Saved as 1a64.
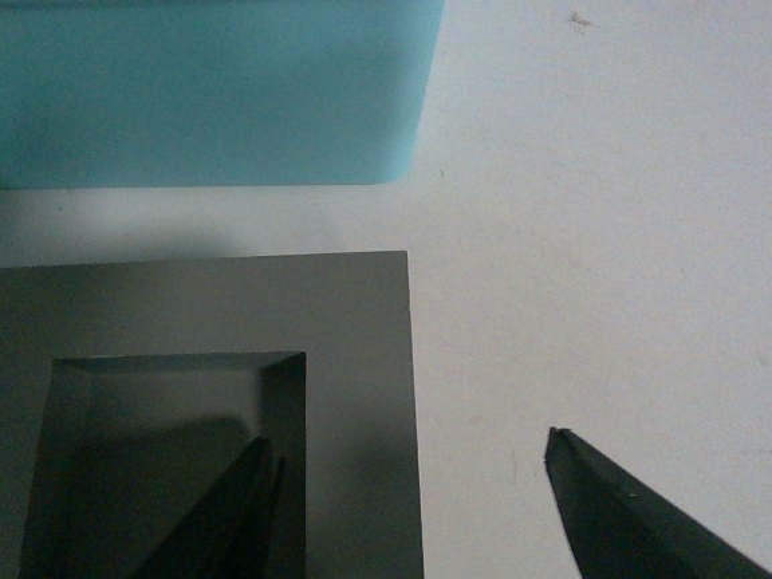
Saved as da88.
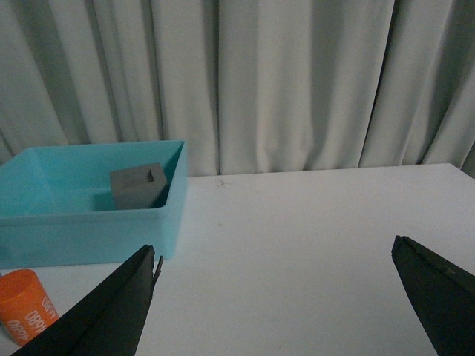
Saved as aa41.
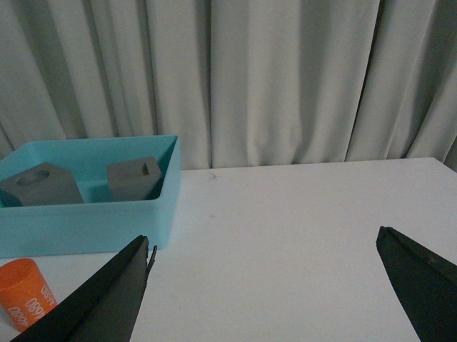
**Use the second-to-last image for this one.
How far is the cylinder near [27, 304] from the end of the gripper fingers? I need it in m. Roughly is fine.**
Around 0.34 m

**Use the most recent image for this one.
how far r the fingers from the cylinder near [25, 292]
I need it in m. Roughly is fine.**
Around 0.34 m

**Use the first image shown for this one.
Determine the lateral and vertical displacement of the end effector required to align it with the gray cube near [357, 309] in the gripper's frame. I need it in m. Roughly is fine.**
0.01 m to the left, then 0.02 m up

